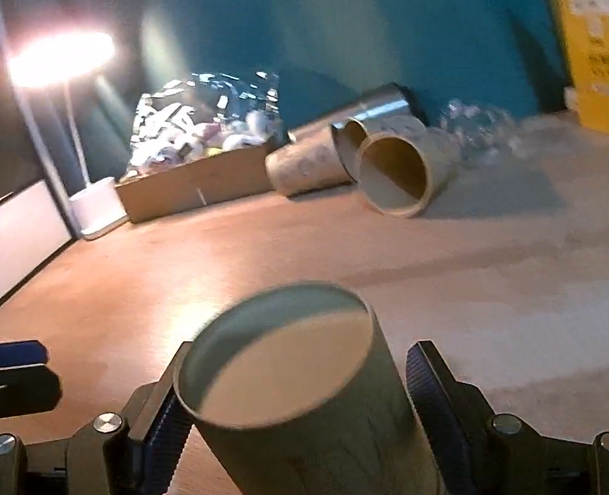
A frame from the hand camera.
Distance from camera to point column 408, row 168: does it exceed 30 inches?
no
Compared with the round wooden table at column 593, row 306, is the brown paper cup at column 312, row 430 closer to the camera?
yes
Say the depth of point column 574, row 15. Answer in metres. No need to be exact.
0.32 metres
